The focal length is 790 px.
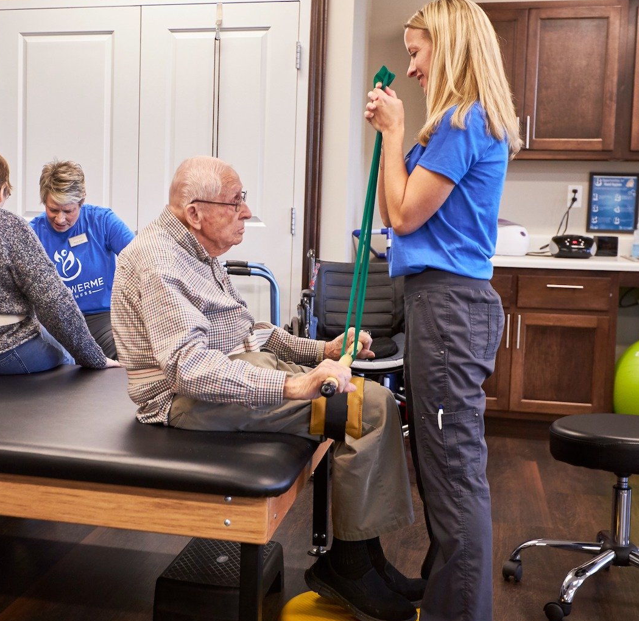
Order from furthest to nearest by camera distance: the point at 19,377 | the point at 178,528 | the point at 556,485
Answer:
the point at 556,485
the point at 19,377
the point at 178,528

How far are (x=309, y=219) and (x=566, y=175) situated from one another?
1463 mm

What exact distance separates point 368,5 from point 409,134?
2.39 feet

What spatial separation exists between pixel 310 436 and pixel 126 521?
0.45 metres

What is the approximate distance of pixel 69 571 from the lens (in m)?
2.23

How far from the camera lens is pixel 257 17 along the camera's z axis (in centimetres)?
383

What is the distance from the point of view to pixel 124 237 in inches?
127

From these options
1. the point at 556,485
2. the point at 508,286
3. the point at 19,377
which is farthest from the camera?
the point at 508,286

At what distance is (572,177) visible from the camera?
4.26 metres

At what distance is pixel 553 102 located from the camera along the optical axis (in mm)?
3977

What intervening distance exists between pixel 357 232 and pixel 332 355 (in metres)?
2.11

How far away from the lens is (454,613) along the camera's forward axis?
1.64m

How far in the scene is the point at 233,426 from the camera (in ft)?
5.87

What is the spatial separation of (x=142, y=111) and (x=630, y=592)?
3087 millimetres

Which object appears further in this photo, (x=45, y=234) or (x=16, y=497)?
(x=45, y=234)

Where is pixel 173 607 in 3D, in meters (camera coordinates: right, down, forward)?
(-0.35, 0.72, 1.93)

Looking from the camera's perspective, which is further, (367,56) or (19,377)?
(367,56)

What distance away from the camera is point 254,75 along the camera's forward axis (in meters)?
3.87

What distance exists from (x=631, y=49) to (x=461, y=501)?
10.3 ft

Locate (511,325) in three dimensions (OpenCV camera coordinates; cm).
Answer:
(92, 7, 381)

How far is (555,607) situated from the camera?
2020 millimetres

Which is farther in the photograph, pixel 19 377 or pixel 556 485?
pixel 556 485

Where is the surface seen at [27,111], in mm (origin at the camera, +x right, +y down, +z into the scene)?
(-1535, -1050, 4162)
